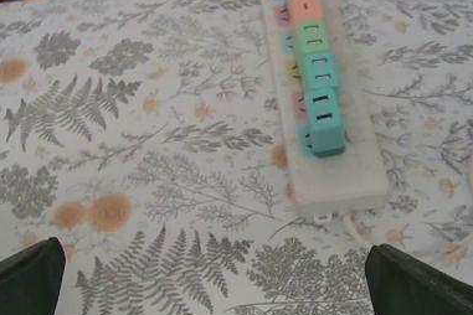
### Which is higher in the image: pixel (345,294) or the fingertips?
The fingertips.

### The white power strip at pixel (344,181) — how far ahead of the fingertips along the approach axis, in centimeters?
18.9 cm.

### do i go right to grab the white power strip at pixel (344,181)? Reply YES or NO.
YES.

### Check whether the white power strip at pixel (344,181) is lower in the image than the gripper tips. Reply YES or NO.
NO.

